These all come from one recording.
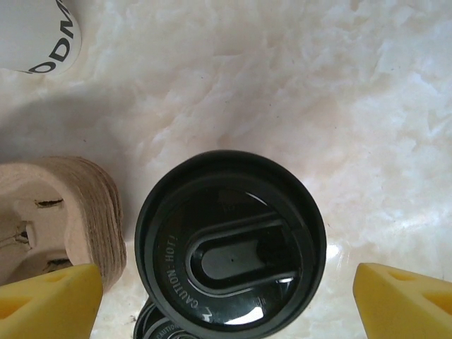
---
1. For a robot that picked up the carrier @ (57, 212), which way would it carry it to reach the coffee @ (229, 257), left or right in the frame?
right
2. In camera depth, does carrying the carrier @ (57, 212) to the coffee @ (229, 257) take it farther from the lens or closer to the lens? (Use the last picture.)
closer
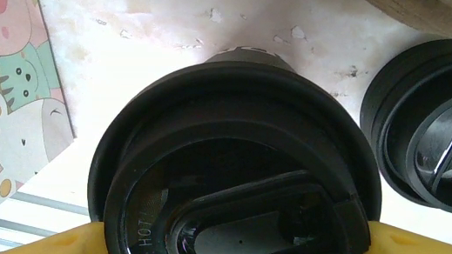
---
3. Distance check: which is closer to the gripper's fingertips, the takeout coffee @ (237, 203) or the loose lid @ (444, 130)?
takeout coffee
